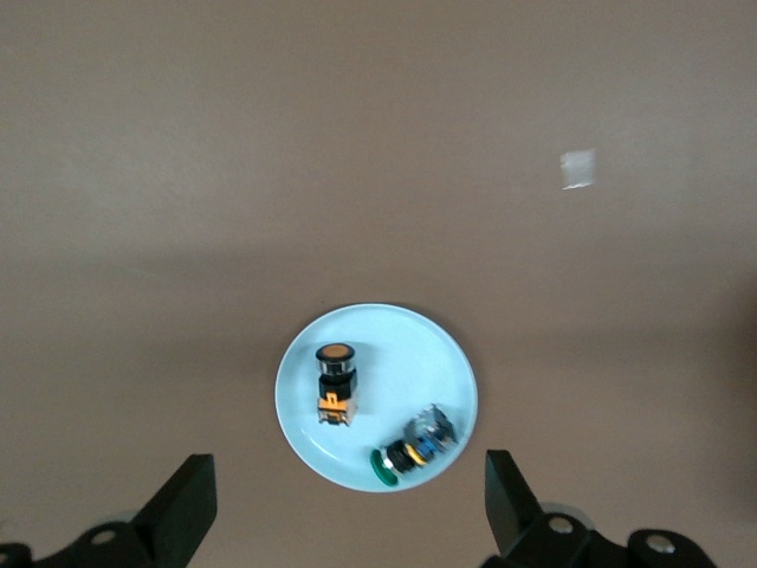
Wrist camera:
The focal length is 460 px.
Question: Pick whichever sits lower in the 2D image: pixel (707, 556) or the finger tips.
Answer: pixel (707, 556)

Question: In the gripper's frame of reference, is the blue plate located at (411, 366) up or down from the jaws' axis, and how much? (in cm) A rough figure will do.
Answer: down: 3cm

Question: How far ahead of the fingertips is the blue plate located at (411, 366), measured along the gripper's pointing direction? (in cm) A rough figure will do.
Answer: approx. 27cm

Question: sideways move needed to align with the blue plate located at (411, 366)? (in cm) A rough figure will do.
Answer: right: 4cm

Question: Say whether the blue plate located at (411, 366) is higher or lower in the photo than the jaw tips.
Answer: higher

